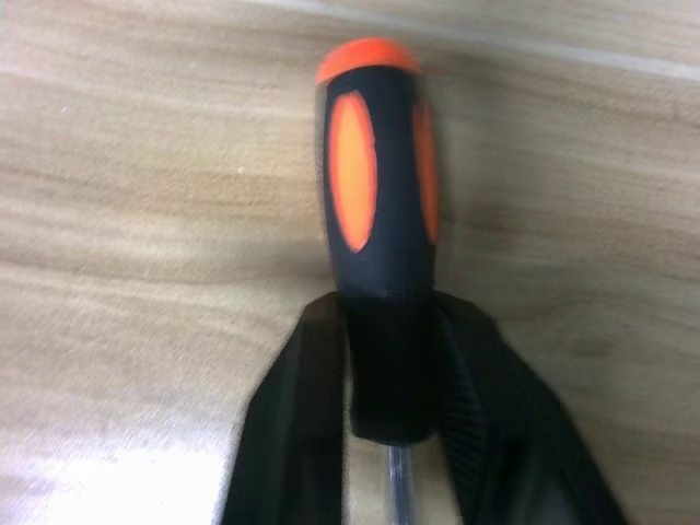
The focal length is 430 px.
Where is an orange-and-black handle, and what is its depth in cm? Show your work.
Pixel: (375, 133)
Edge pixels: (368, 38), (396, 444)
Size in pixels = √((396 − 368)² + (444 − 38)²) = 407 px
Physical size ≈ 8.5 cm
Distance from the camera = focal length × physical size ÷ size in pixels = 430 × 8.5 ÷ 407 = 9.0 cm
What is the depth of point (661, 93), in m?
0.121
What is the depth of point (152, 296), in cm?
11.2
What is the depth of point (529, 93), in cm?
11.9
